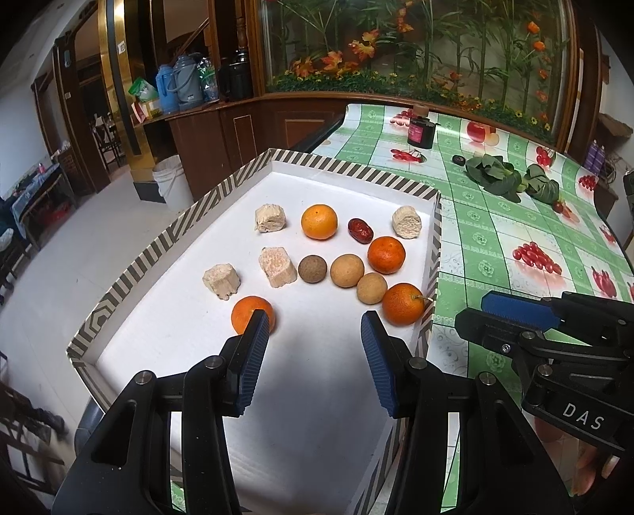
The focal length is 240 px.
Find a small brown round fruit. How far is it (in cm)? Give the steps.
Pixel: (371, 287)
Edge pixels: (363, 302), (378, 273)
Size in pixels = sqrt((378 - 363)**2 + (302 - 273)**2) = 33 px
True size ~ 2.4 cm
Depth = focal length * true size / size in pixels = 240 * 2.4 / 33 = 17.5 cm
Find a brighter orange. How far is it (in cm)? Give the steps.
Pixel: (320, 217)
Edge pixels: (301, 222), (337, 222)
Size in pixels = 337 - 301 = 36 px
True size ~ 3.3 cm
Depth = focal length * true size / size in pixels = 240 * 3.3 / 36 = 22.0 cm
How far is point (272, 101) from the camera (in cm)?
113.7
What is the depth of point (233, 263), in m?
0.214
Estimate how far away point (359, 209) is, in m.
0.271
